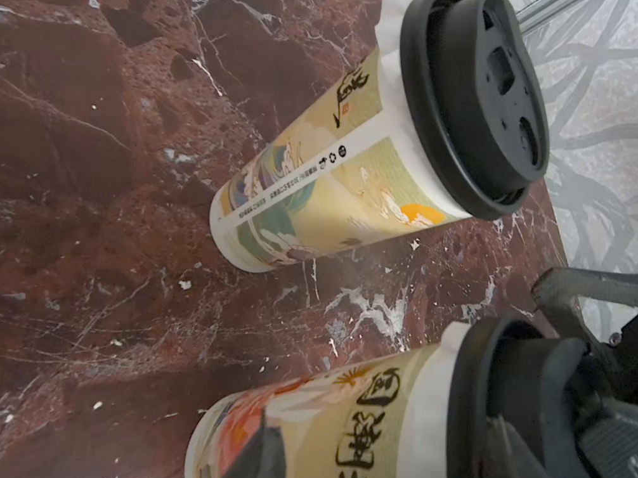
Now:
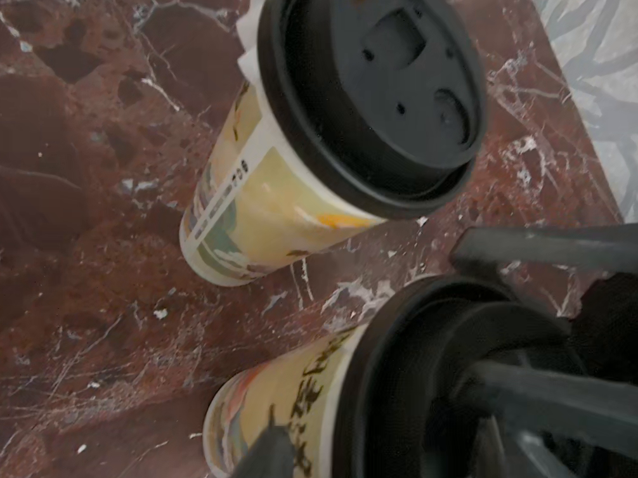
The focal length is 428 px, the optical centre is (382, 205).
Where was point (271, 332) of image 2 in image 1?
[280, 323]
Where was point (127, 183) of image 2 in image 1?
[168, 153]
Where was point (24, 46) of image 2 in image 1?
[92, 2]
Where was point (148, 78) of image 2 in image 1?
[198, 60]
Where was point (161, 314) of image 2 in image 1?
[185, 285]
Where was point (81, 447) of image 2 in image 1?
[97, 404]
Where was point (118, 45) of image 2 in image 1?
[176, 23]
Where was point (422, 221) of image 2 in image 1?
[415, 246]
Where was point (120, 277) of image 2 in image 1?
[152, 242]
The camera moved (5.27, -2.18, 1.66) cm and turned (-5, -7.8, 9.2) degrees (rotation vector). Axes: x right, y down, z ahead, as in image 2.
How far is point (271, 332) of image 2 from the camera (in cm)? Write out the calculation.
Same point in image 1: (280, 323)
Lens distortion: small, but non-square pixels can throw off triangulation
Estimated depth ≈ 26.8 cm
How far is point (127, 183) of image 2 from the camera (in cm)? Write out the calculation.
Same point in image 1: (168, 153)
Lens distortion: small
Without the rotation = (168, 153) rotated by (5, 7.8, -9.2) degrees = (226, 148)
Shift in x = 226 − 127 = 99 px
Pixels from centre = 226 − 382 = -156 px
Depth = (focal length × move right − pixels from centre × move ahead) / shift = (428 × 5.27 − (-156) × 1.66) / 99 = (2255.56 − (-258.96)) / 99 = 2514.52 / 99 = 25.4 cm
